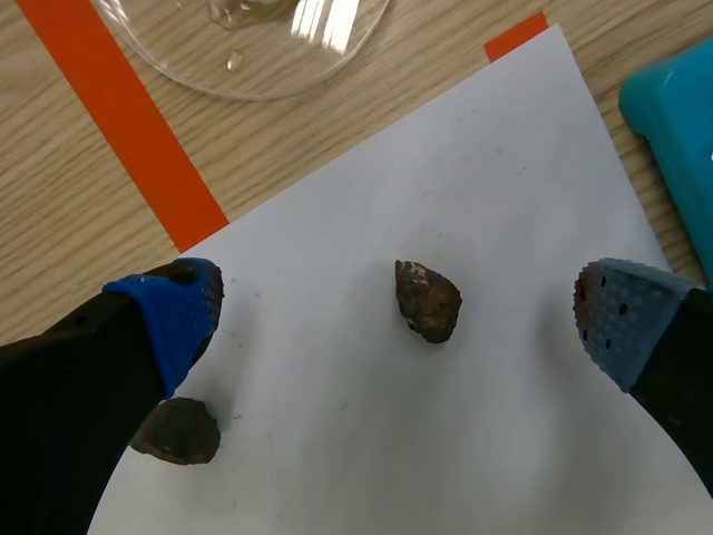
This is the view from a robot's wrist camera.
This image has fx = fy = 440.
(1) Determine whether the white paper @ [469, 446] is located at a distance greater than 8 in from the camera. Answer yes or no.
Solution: No
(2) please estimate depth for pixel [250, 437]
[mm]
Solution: 158 mm
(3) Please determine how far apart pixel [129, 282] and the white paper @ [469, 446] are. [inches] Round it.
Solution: 5 in
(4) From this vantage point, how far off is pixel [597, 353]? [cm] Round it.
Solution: 10 cm
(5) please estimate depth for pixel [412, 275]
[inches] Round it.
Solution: 5 in
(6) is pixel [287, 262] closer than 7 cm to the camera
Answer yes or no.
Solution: No
